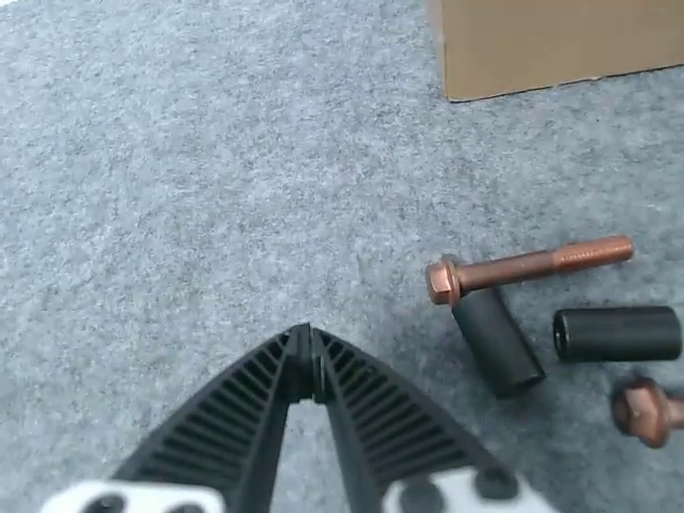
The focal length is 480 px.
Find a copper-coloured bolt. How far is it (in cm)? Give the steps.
Pixel: (450, 280)
Opposite edges: (428, 284), (625, 260)
Size in pixels = sqrt((625 - 428)^2 + (284 - 260)^2) = 198 px
Physical size ≈ 7.3 cm
Depth = focal length * physical size / size in pixels = 480 * 7.3 / 198 = 17.7 cm
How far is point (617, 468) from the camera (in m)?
0.15
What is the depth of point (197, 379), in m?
0.19
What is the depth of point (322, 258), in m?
0.21
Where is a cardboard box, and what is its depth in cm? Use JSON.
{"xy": [499, 47], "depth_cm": 20.7}
